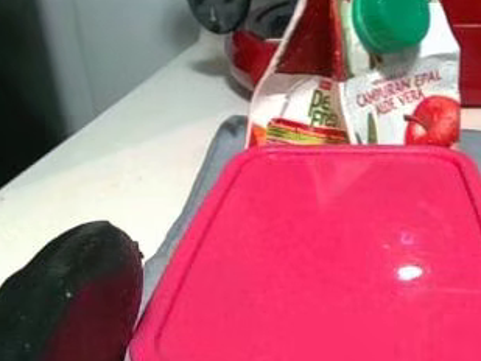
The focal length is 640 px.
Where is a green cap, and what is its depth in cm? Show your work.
Location: (389, 2)
Endpoints: (352, 20), (427, 2)
Apparent span = √((427 - 352)² + (20 - 2)²) = 77 px
True span ≈ 2.9 cm
Distance from the camera = focal length × true span / apparent span = 640 × 2.9 / 77 = 24.1 cm
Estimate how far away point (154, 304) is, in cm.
10.7
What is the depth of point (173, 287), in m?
0.111
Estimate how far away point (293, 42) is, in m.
0.228
